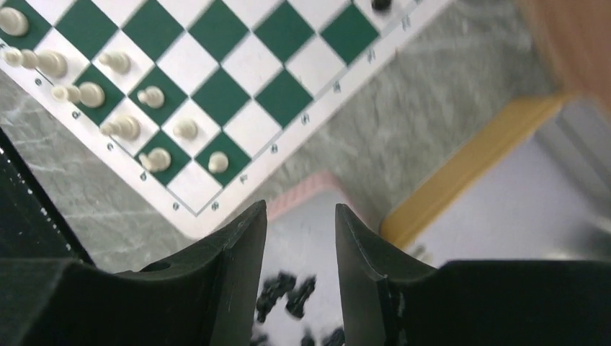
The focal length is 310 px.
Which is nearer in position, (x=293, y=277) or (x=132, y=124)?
(x=132, y=124)

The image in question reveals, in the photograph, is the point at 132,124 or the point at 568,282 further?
the point at 132,124

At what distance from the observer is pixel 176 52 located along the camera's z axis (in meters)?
0.25

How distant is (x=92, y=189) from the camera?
0.906ft

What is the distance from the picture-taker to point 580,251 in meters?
0.29

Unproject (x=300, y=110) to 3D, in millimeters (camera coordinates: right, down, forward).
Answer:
(-9, -51, 262)

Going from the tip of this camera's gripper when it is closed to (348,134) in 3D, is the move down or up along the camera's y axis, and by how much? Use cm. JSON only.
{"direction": "up", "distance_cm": 5.0}

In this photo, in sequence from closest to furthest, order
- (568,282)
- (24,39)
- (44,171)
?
(568,282)
(24,39)
(44,171)

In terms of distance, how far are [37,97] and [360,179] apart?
281 millimetres

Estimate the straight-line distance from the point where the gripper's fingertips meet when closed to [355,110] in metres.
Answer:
0.14

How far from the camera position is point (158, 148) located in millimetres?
267

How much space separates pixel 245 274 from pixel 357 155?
7.38 inches

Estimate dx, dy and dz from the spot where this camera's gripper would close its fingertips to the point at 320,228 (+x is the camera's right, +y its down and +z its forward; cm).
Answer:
(1.4, 3.3, 13.5)

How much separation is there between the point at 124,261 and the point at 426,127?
302 mm

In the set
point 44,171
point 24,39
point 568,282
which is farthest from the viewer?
point 44,171

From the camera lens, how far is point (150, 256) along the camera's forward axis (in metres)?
0.29

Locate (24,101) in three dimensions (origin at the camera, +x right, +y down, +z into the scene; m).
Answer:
(-0.240, -0.058, 0.260)

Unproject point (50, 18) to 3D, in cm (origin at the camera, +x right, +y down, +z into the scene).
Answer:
(-20.6, -12.1, 24.5)

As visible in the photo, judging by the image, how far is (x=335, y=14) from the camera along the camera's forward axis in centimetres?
24.7

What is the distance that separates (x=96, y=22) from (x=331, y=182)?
227 mm

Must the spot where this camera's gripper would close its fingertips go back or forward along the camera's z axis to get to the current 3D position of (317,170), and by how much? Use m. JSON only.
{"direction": "forward", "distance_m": 0.126}

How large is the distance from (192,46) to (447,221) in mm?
266

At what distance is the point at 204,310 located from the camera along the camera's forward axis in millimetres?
65

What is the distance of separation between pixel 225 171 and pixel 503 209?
0.826ft

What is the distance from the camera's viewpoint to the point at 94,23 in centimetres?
24.6

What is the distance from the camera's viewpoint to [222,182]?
0.900 ft

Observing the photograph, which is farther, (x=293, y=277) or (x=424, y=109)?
(x=293, y=277)
